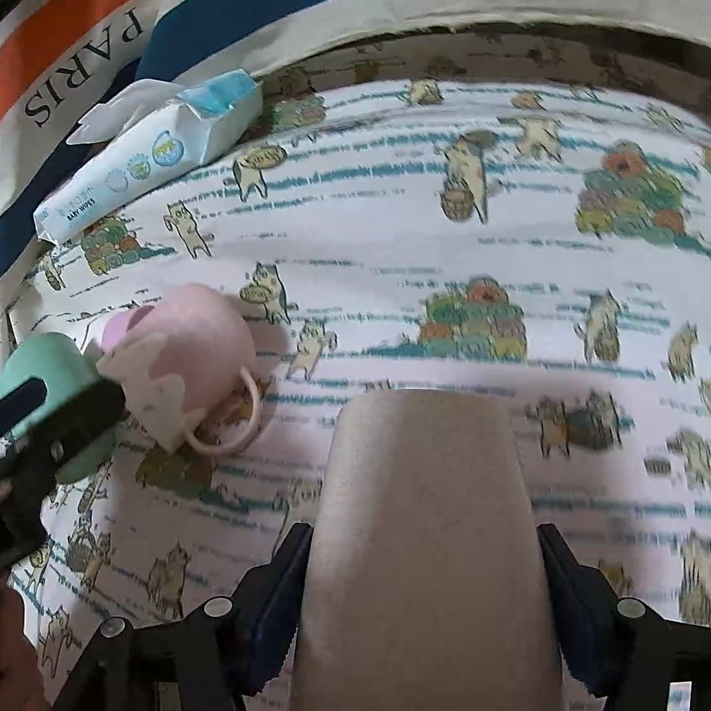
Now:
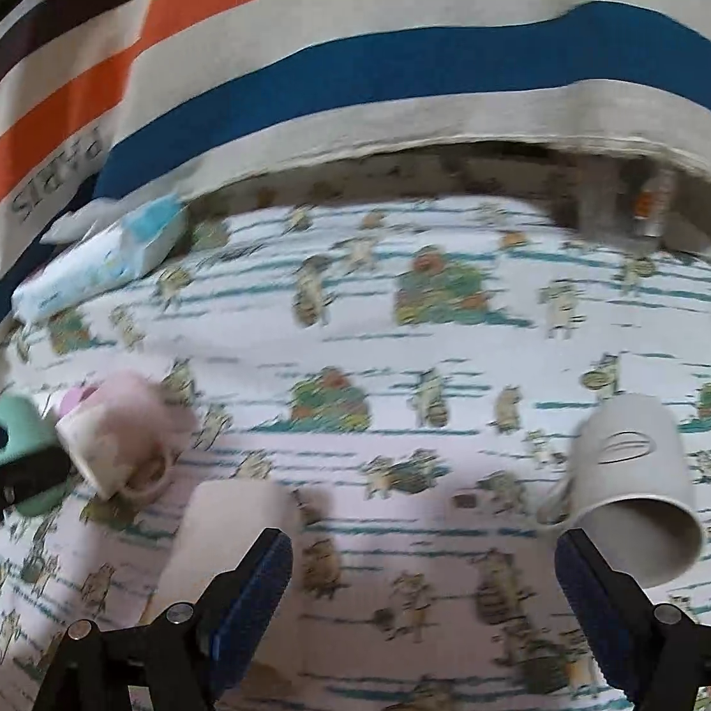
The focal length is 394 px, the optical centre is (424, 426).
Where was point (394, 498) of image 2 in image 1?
[575, 457]
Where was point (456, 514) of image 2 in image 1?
[649, 484]
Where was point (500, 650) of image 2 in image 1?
hidden
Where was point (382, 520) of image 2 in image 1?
[565, 488]
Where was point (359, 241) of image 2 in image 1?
[530, 120]
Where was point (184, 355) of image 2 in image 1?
[272, 257]
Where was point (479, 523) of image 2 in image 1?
[675, 498]
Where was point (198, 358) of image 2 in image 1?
[293, 260]
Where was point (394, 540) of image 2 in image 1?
[584, 517]
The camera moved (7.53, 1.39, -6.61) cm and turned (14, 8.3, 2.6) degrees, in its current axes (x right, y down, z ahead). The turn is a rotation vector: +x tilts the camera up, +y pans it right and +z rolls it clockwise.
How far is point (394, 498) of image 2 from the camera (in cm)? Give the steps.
In image 1: (575, 457)
Lens distortion: too large to triangulate
Depth ≈ 26.8 cm
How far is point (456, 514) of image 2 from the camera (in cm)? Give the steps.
In image 1: (649, 484)
Lens distortion: too large to triangulate
Depth ≈ 25.4 cm
